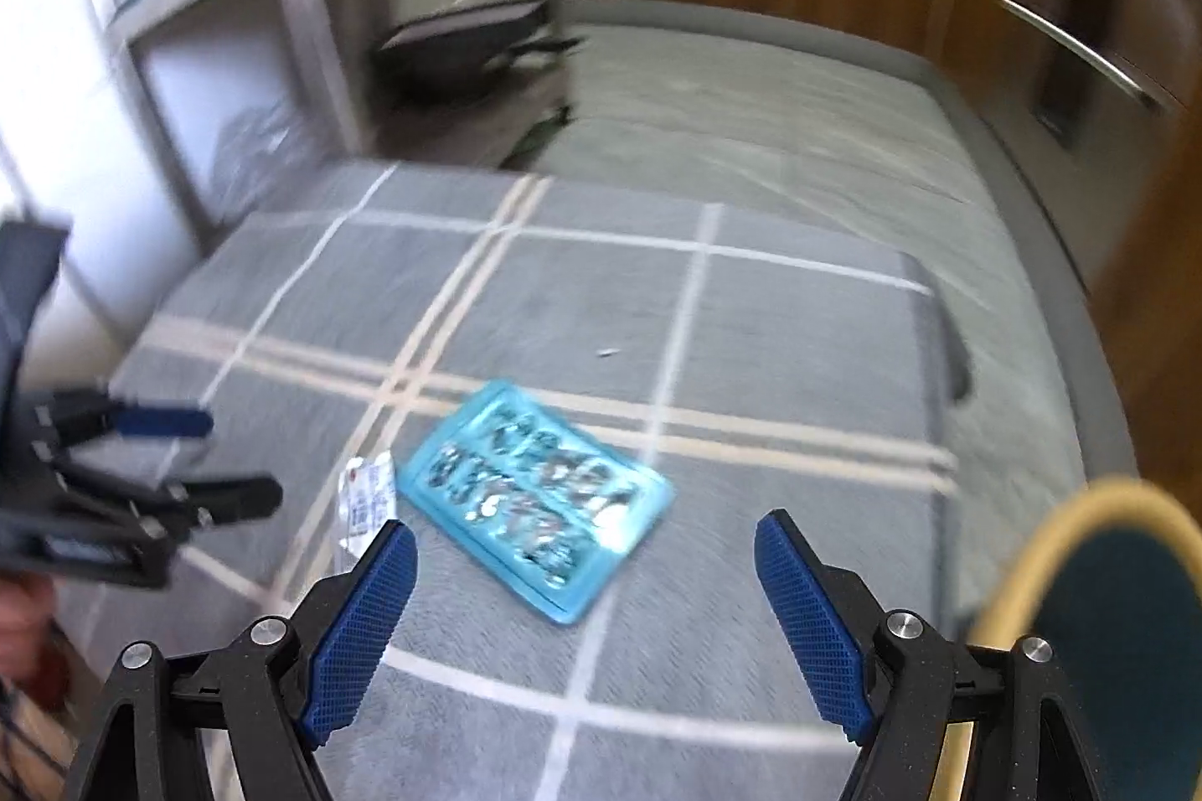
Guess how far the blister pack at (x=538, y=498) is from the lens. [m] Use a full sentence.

Looking through the camera, the blister pack at (x=538, y=498) is about 0.192 m away.

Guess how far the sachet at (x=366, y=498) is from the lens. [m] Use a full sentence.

Looking through the camera, the sachet at (x=366, y=498) is about 0.198 m away.

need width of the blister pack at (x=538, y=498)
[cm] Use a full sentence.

From the image, the width of the blister pack at (x=538, y=498) is estimated at 6.7 cm.

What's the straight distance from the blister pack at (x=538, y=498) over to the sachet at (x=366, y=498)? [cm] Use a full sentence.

In the real scene, the blister pack at (x=538, y=498) and the sachet at (x=366, y=498) are separated by 7.4 cm, point to point.

